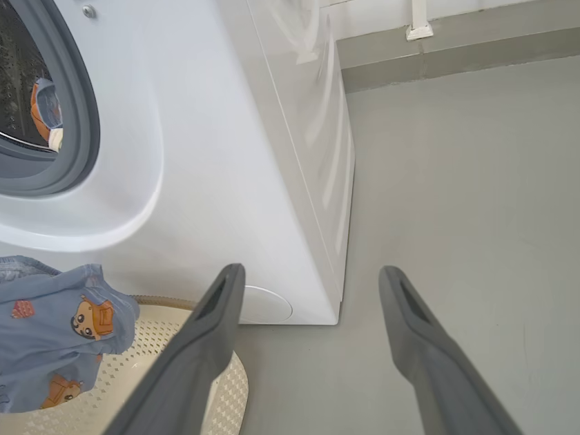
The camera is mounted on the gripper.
Which has the lower depth value, the spot at x=155, y=226 or the spot at x=326, y=373?
The spot at x=155, y=226
The spot at x=272, y=21 is how far from the camera?
0.276 m
Work out whether the spot at x=382, y=152 or the spot at x=69, y=53 is the more distant one.
The spot at x=382, y=152
